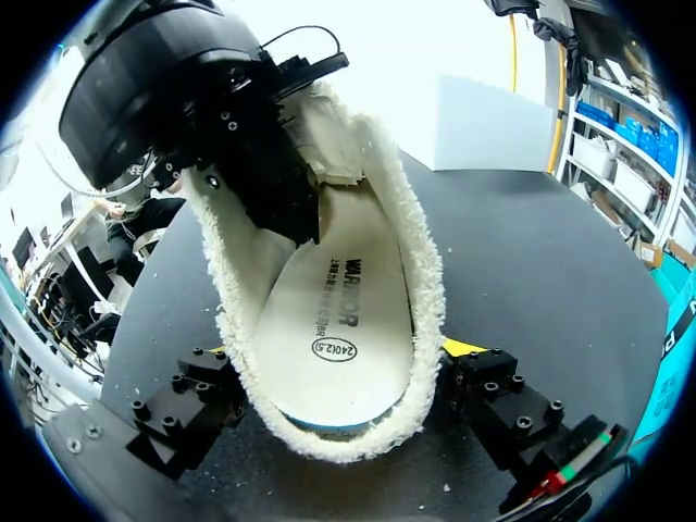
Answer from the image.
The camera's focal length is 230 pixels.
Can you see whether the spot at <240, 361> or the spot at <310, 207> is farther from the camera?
spot at <310, 207>

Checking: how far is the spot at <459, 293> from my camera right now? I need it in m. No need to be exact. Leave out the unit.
0.14

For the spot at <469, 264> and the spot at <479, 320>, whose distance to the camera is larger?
spot at <469, 264>

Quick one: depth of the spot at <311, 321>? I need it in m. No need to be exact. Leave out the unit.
0.10

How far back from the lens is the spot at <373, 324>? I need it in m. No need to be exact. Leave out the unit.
0.10

